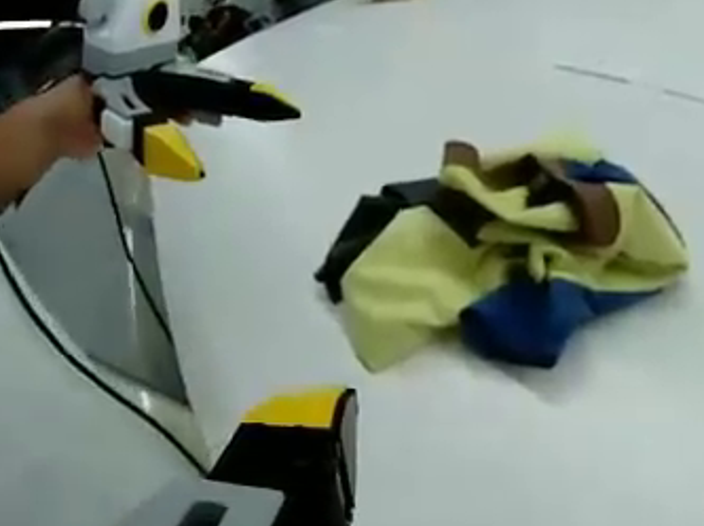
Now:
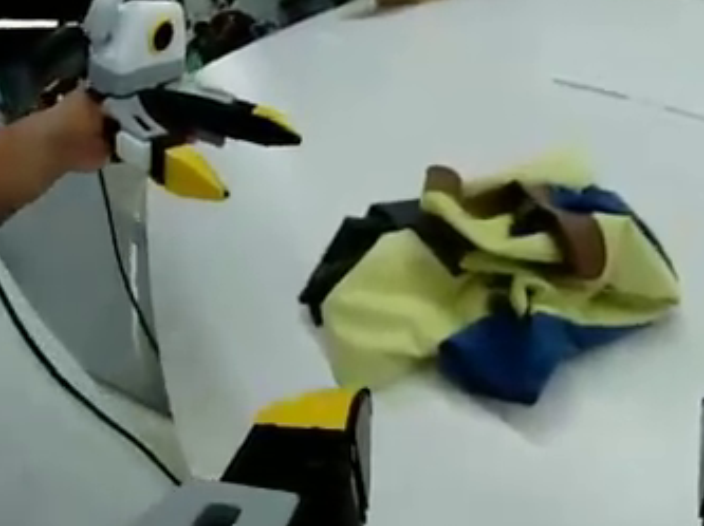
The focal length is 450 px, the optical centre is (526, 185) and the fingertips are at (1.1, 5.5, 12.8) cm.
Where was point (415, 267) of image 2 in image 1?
[433, 241]
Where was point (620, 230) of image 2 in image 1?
[632, 200]
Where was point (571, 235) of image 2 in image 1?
[587, 204]
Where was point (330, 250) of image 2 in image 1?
[346, 228]
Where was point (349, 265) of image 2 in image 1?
[366, 241]
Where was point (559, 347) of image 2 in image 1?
[575, 312]
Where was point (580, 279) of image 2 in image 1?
[594, 247]
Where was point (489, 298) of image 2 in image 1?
[506, 268]
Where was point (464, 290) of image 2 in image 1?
[481, 261]
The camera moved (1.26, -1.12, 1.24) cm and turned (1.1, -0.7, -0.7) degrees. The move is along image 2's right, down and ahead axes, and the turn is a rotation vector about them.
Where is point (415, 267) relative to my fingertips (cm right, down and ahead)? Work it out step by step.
Match in image 1: (433, 241)
Lens distortion: too large to triangulate
Depth: about 28.0 cm
Right of the camera: about -7.1 cm
Down from the camera: about 5.3 cm
From the fingertips = (right, down, depth) - fingertips = (-7.1, 5.3, 28.0) - (1.1, 5.5, 12.8) = (-8.2, -0.2, 15.2) cm
Between the fingers? no
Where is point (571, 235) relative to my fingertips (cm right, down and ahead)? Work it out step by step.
Match in image 1: (587, 204)
Lens distortion: small
With the camera's turn undone = (587, 204) rotated by (-1.1, 0.7, 0.7) degrees = (592, 213)
Parallax in y = 213 - 235 = -22 px
Pixels from centre = 213 - 185 = 28 px
Depth = (focal length * move down - pixels from centre * move ahead) / parallax = (450 * (-1.12) - 28 * 1.24) / (-22) = (-504 - 34.72) / (-22) = -538.72 / (-22) = 24.5 cm
Right of the camera = (x - centre x) * depth / focal length = (571 - 526) * 24.5 / 450 = 2.5 cm
Down from the camera = (y - centre y) * depth / focal length = (235 - 185) * 24.5 / 450 = 2.7 cm
From the fingertips = (right, down, depth) - fingertips = (2.5, 2.7, 24.5) - (1.1, 5.5, 12.8) = (1.4, -2.8, 11.7) cm
Between the fingers? no
